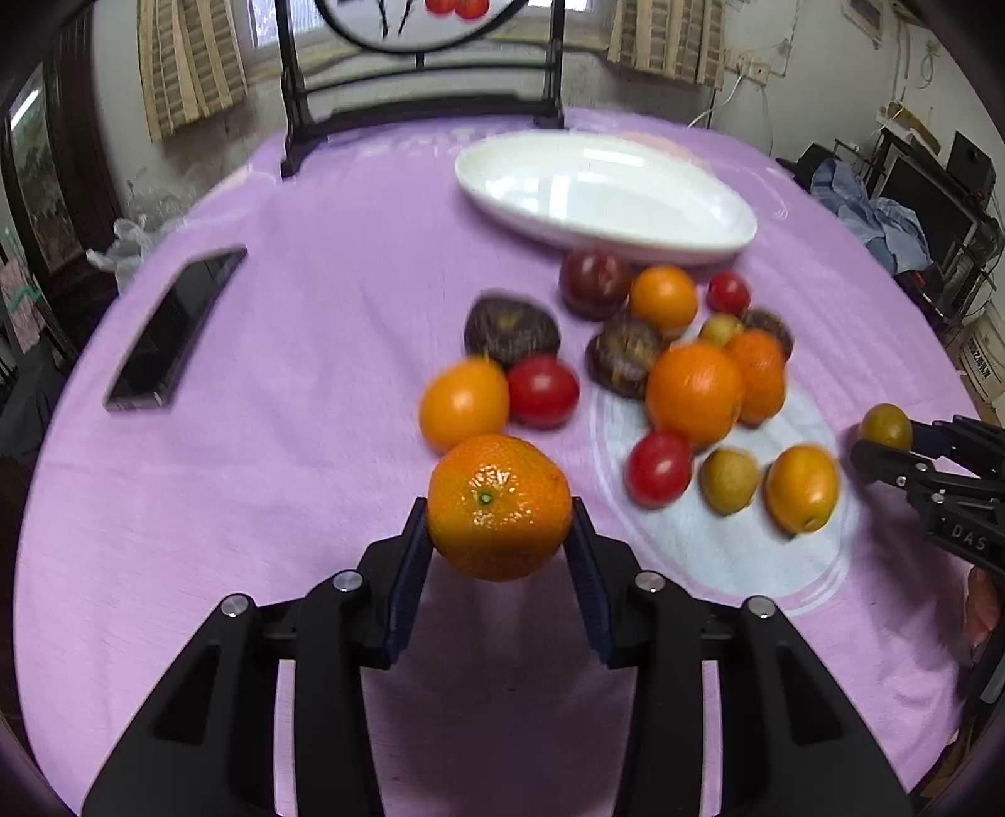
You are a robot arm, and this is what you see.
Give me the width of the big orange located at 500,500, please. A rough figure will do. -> Around 4 centimetres across.
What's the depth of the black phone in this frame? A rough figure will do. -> About 19 centimetres.
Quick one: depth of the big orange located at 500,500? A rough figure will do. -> The big orange located at 500,500 sits about 10 centimetres away.
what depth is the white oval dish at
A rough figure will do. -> Somewhere near 29 centimetres.
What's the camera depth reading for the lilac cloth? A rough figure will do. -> The lilac cloth sits about 15 centimetres away.
